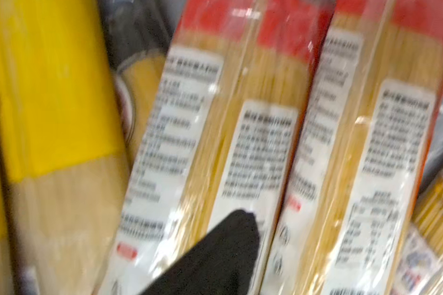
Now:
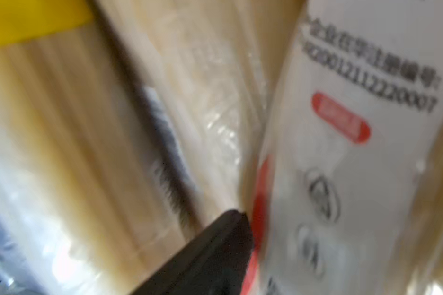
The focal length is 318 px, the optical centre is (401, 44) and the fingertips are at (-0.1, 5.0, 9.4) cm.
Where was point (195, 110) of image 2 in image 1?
[59, 269]
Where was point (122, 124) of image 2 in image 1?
out of view
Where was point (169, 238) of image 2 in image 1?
out of view
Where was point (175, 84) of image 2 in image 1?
[51, 256]
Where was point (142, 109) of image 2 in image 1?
[18, 287]
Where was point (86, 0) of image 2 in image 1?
[7, 223]
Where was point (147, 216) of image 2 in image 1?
out of view
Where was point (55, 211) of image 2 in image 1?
out of view
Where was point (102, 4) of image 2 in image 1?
[18, 224]
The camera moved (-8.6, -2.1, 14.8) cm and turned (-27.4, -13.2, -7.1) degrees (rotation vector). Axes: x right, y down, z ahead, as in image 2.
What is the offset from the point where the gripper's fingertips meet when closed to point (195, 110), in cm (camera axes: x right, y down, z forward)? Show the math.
Same point in image 1: (59, 269)
Lens distortion: small, but non-square pixels can throw off triangulation
Estimated depth ≈ 8.2 cm
Right of the camera = (x - centre x) · depth / focal length = (195 - 401) · 8.2 / 318 = -5.3 cm
Down from the camera = (y - centre y) · depth / focal length = (110 - 44) · 8.2 / 318 = 1.7 cm
From the fingertips = (right, down, depth) - fingertips = (-5.3, 1.7, 8.2) - (-0.1, 5.0, 9.4) = (-5.2, -3.3, -1.2) cm
Is that point where the fingertips would close? no
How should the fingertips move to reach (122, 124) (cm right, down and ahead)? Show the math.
Same point in image 1: out of view, so can't triangulate
Estimated depth ≈ 9.3 cm
Right of the camera = (x - centre x) · depth / focal length = (122 - 401) · 9.3 / 318 = -8.2 cm
Down from the camera = (y - centre y) · depth / focal length = (124 - 44) · 9.3 / 318 = 2.3 cm
From the fingertips = (right, down, depth) - fingertips = (-8.2, 2.3, 9.3) - (-0.1, 5.0, 9.4) = (-8.1, -2.7, -0.1) cm
Is that point where the fingertips would close? no
